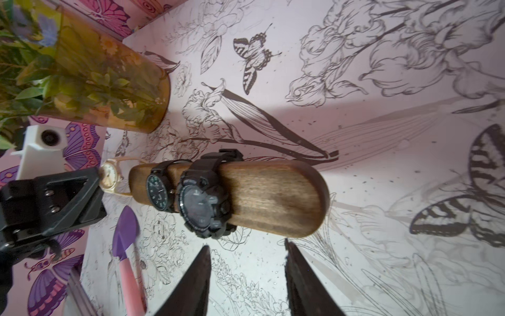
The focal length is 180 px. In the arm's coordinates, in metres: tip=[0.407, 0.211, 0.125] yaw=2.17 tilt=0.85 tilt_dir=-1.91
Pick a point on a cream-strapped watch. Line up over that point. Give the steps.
Cream-strapped watch: at (110, 174)
Going straight down, the gripper lands at: (279, 240)
Offset right in the picture: about -0.204 m
Offset up in the picture: about 0.049 m
Picture right, in the arm's axes = (cos(yaw), sin(yaw)) = (cos(2.17), sin(2.17)) = (-0.564, 0.826)
Picture up, in the arm's axes = (-sin(yaw), cos(yaw)) = (-0.826, -0.564)
Move = offset right * picture right + offset up * picture up = -0.204 * (-0.564, 0.826) + 0.049 * (-0.826, -0.564) = (0.075, -0.196) m
Target = tip + move = (0.407, 0.211) + (0.075, -0.196) = (0.482, 0.015) m
Length of the move = sqrt(0.075^2 + (-0.196)^2) = 0.210 m
Lined up to begin with (within 0.02 m)? 0.210 >= 0.02, so no
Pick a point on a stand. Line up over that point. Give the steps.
Stand: at (259, 196)
Going straight down, the gripper lands at: (279, 240)
Offset right in the picture: about -0.010 m
Offset up in the picture: about 0.028 m
Picture right, in the arm's axes = (cos(yaw), sin(yaw)) = (cos(2.17), sin(2.17)) = (-0.564, 0.826)
Picture up, in the arm's axes = (-sin(yaw), cos(yaw)) = (-0.826, -0.564)
Move = offset right * picture right + offset up * picture up = -0.010 * (-0.564, 0.826) + 0.028 * (-0.826, -0.564) = (-0.017, -0.024) m
Target = tip + move = (0.407, 0.211) + (-0.017, -0.024) = (0.390, 0.187) m
Length of the move = sqrt((-0.017)^2 + (-0.024)^2) = 0.029 m
Lined up to begin with (within 0.02 m)? 0.029 >= 0.02, so no
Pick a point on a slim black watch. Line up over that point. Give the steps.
Slim black watch: at (158, 191)
Going straight down, the gripper lands at: (279, 240)
Offset right in the picture: about -0.125 m
Offset up in the picture: about 0.032 m
Picture right, in the arm's axes = (cos(yaw), sin(yaw)) = (cos(2.17), sin(2.17)) = (-0.564, 0.826)
Picture up, in the arm's axes = (-sin(yaw), cos(yaw)) = (-0.826, -0.564)
Move = offset right * picture right + offset up * picture up = -0.125 * (-0.564, 0.826) + 0.032 * (-0.826, -0.564) = (0.044, -0.121) m
Target = tip + move = (0.407, 0.211) + (0.044, -0.121) = (0.451, 0.090) m
Length of the move = sqrt(0.044^2 + (-0.121)^2) = 0.129 m
Lined up to begin with (within 0.02 m)? 0.129 >= 0.02, so no
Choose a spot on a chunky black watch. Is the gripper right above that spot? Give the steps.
Chunky black watch: at (201, 203)
Going straight down, the gripper lands at: (279, 240)
Offset right in the picture: about -0.053 m
Offset up in the picture: about 0.023 m
Picture right, in the arm's axes = (cos(yaw), sin(yaw)) = (cos(2.17), sin(2.17)) = (-0.564, 0.826)
Picture up, in the arm's axes = (-sin(yaw), cos(yaw)) = (-0.826, -0.564)
Move = offset right * picture right + offset up * picture up = -0.053 * (-0.564, 0.826) + 0.023 * (-0.826, -0.564) = (0.011, -0.057) m
Target = tip + move = (0.407, 0.211) + (0.011, -0.057) = (0.418, 0.154) m
Length of the move = sqrt(0.011^2 + (-0.057)^2) = 0.058 m
Lined up (within 0.02 m)? 0.058 >= 0.02, so no
